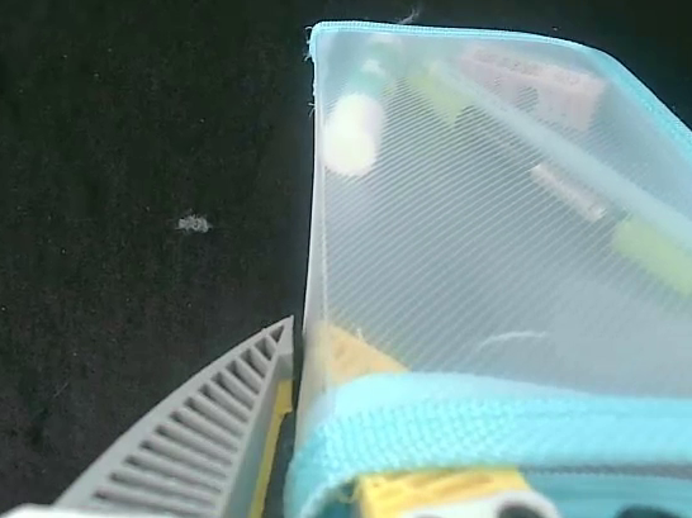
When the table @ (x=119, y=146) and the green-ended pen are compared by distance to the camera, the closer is the green-ended pen.
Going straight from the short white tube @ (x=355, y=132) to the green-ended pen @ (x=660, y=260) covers 129 mm.
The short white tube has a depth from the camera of 240 mm.
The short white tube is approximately 22 mm in width.
